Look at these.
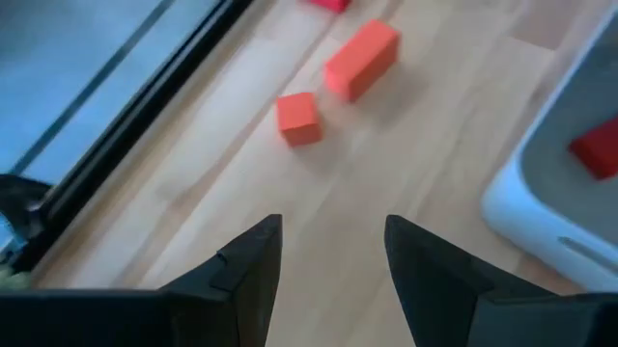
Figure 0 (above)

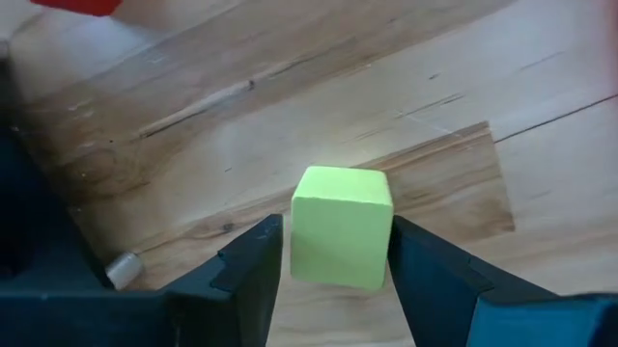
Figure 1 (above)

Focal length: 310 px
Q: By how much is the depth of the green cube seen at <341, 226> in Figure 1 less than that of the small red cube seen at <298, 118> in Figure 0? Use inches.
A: 5.8 in
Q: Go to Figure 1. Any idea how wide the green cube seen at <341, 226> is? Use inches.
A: 1.1 in
